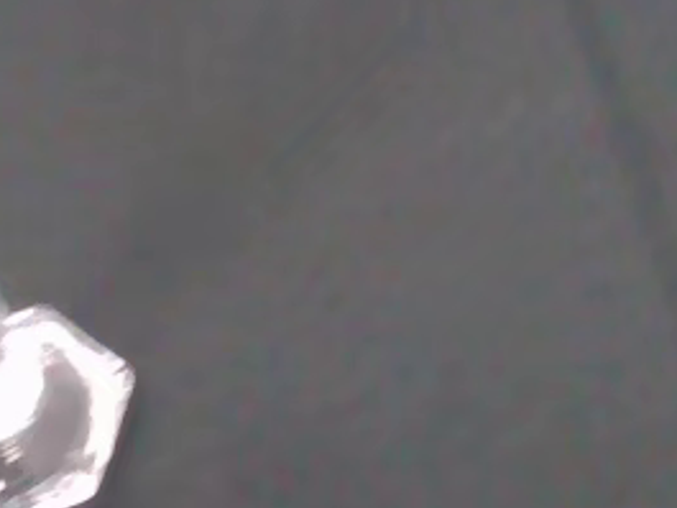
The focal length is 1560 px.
depth to the point at (353, 488)	0.342 m
the point at (657, 289) distance to camera	0.364 m
depth reading for the point at (233, 190)	0.401 m
d(the point at (650, 67), the point at (657, 289))	0.071 m
depth to the point at (218, 231)	0.393 m
estimated depth of the point at (650, 67)	0.407 m
distance from camera to the point at (187, 432)	0.357 m
